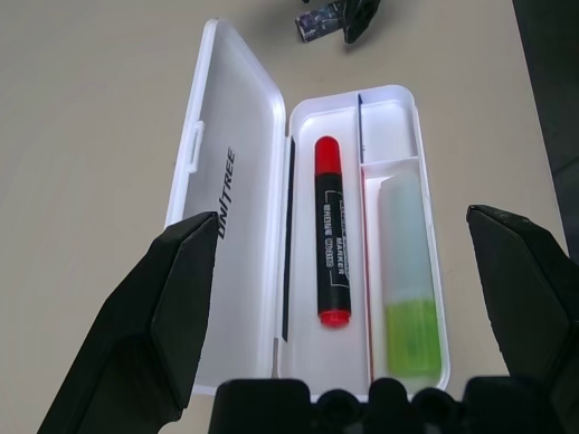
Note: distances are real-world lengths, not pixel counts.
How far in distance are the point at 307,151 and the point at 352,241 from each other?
0.076 meters

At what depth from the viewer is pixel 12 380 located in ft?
0.918

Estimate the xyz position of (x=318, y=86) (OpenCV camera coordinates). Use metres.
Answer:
(0.022, -0.099, 0.332)

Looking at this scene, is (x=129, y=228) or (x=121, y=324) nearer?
(x=121, y=324)

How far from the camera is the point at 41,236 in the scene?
332 mm

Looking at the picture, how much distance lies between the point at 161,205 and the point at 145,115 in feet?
0.311

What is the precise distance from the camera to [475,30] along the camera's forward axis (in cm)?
31.4

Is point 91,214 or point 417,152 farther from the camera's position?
point 91,214

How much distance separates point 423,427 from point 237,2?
423 millimetres

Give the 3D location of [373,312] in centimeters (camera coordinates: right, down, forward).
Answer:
(4.5, 5.1, 23.6)

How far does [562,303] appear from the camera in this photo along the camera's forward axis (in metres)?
0.078

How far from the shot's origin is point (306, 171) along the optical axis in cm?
29.3

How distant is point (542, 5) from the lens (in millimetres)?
1230

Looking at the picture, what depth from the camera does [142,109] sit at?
0.372 m

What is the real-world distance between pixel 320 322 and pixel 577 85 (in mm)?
1173

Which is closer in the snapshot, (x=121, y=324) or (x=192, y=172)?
(x=121, y=324)

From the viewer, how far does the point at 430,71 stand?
308 mm

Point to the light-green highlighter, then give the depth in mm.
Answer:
[408,286], 230 mm
